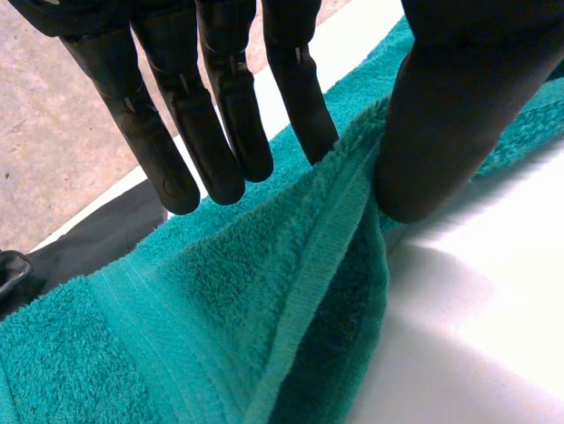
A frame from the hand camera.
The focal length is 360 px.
What is the distance between the camera and the surface at (195, 228)?
A: 21.1 cm B: 45.9 cm
A
Need the farther of the surface at (38, 39) and the surface at (282, 122) from the camera.
A: the surface at (38, 39) B: the surface at (282, 122)
A
Tell me the distance between the surface at (195, 228) and the surface at (10, 30).
A: 48.9 cm B: 28.2 cm C: 16.2 cm D: 9.4 cm
A
